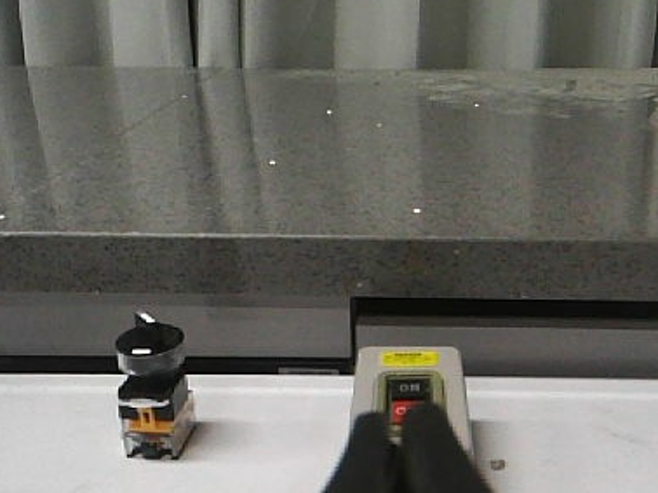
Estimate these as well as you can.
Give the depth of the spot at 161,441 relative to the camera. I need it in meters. 0.465
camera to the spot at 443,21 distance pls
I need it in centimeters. 113.1
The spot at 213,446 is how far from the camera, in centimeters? 48.0
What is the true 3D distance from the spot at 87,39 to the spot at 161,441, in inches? 32.7
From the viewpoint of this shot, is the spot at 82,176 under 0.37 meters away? no
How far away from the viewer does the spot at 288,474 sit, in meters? 0.453
